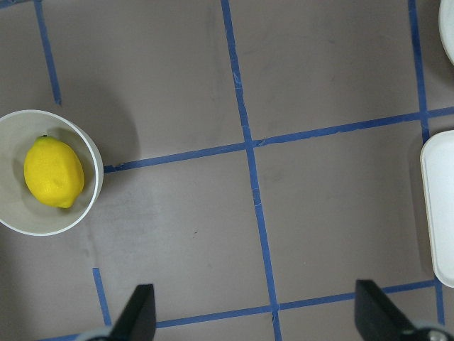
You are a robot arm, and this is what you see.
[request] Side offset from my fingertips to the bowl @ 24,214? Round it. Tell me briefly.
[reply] For the bowl @ 24,214: 27 cm left.
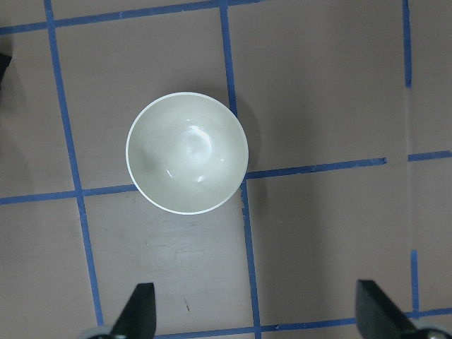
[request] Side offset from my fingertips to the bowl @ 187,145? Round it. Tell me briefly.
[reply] For the bowl: 7 cm left.
